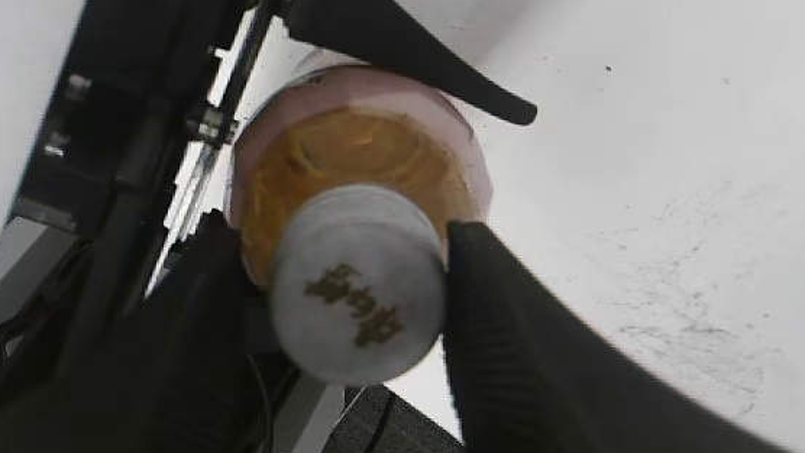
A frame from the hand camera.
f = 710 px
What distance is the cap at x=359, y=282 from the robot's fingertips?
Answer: 1.6 centimetres
